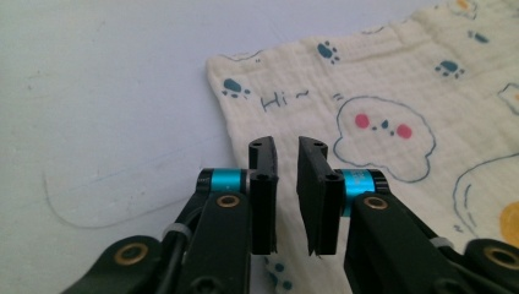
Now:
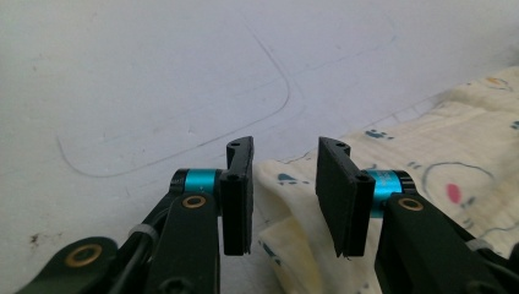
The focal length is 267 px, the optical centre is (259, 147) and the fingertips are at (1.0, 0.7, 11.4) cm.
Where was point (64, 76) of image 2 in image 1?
[60, 97]
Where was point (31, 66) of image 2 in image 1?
[26, 85]
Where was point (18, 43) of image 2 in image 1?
[17, 58]
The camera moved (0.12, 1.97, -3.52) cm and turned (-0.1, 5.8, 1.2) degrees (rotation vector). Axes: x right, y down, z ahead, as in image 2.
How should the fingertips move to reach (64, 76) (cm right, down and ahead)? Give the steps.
Match in image 1: (60, 97)
Lens distortion: small
With the camera's turn undone = (60, 97) rotated by (0.1, -5.8, -1.2) degrees = (13, 97)
Parallax in x = 13 - 64 = -51 px
Pixels from centre = 13 - 259 = -246 px
Depth = (focal length * move right - pixels from centre * move ahead) / parallax = (267 * 0.12 - (-246) * (-3.52)) / (-51) = (32.04 - 865.92) / (-51) = -833.88 / (-51) = 16.4 cm
Right of the camera: about -12.2 cm
Down from the camera: about -4.4 cm
From the fingertips = (right, down, depth) - fingertips = (-12.2, -4.4, 16.4) - (1.0, 0.7, 11.4) = (-13.2, -5.1, 5.0) cm
Between the fingers? no
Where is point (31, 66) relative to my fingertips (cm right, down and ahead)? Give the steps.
Match in image 1: (26, 85)
Lens distortion: small
With the camera's turn undone = (26, 85) rotated by (0.1, -5.8, -1.2) degrees = (-28, 84)
Parallax in x = -28 - 31 = -59 px
Pixels from centre = -28 - 259 = -287 px
Depth = (focal length * move right - pixels from centre * move ahead) / parallax = (267 * 0.12 - (-287) * (-3.52)) / (-59) = (32.04 - 1010.24) / (-59) = -978.2 / (-59) = 16.6 cm
Right of the camera: about -14.4 cm
Down from the camera: about -5.1 cm
From the fingertips = (right, down, depth) - fingertips = (-14.4, -5.1, 16.6) - (1.0, 0.7, 11.4) = (-15.4, -5.8, 5.2) cm
Between the fingers? no
